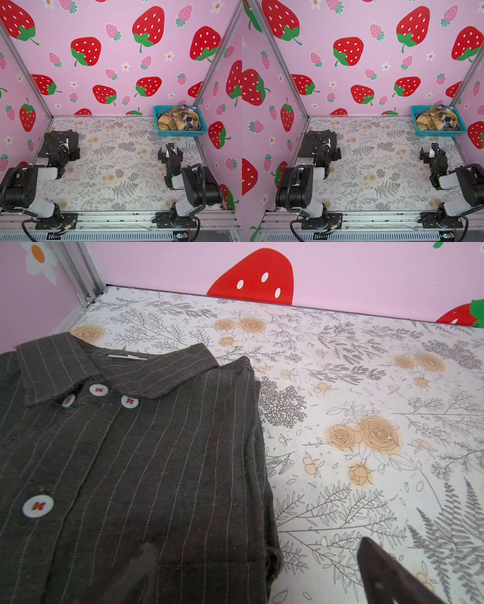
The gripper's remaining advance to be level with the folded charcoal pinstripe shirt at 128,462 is 4.9 centimetres.
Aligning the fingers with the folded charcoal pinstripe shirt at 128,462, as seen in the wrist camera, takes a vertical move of 1.3 centimetres up.
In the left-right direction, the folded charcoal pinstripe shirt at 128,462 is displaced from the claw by 8.4 centimetres to the left.
